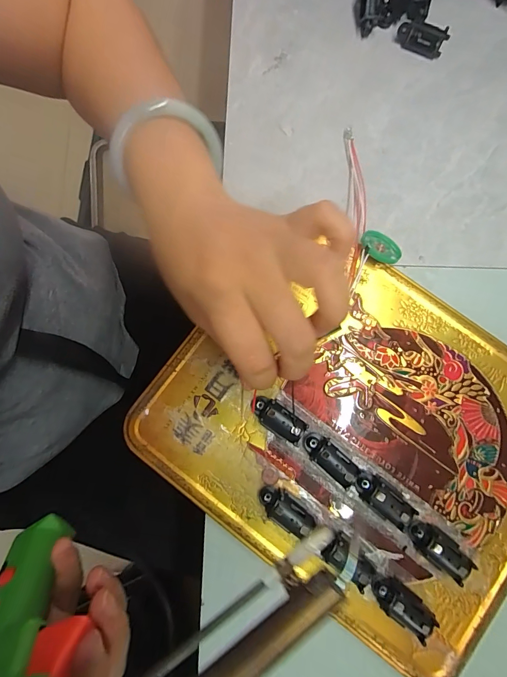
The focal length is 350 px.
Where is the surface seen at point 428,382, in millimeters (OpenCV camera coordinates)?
(108, 28, 215)

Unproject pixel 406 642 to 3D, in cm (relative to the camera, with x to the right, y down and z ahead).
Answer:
(8.5, 16.9, 19.5)

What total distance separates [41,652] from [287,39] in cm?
40.3

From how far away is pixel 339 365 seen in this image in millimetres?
219

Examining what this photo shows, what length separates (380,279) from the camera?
8.97 inches

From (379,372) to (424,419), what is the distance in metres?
0.04

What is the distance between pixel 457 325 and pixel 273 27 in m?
0.27

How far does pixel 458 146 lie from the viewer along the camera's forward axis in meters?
0.25

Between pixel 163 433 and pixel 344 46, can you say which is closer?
pixel 163 433

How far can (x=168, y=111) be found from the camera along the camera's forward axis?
19.9 cm

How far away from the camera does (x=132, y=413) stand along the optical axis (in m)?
0.22

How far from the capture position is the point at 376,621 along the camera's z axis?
0.647ft

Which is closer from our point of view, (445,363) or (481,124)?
(445,363)

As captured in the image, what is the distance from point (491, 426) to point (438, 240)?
127 millimetres

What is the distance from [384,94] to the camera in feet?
0.86

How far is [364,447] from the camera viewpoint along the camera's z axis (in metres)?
0.21

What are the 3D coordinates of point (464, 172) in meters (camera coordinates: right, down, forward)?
(0.154, -0.120, 0.251)

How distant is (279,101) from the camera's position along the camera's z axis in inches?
10.37

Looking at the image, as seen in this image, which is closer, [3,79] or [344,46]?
[3,79]

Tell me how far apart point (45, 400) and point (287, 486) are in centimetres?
23.6

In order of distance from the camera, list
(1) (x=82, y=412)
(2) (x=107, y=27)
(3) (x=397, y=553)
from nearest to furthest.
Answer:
1. (3) (x=397, y=553)
2. (2) (x=107, y=27)
3. (1) (x=82, y=412)

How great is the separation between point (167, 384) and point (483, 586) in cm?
21.7

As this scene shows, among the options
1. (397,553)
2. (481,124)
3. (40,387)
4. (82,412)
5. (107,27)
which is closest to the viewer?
(397,553)
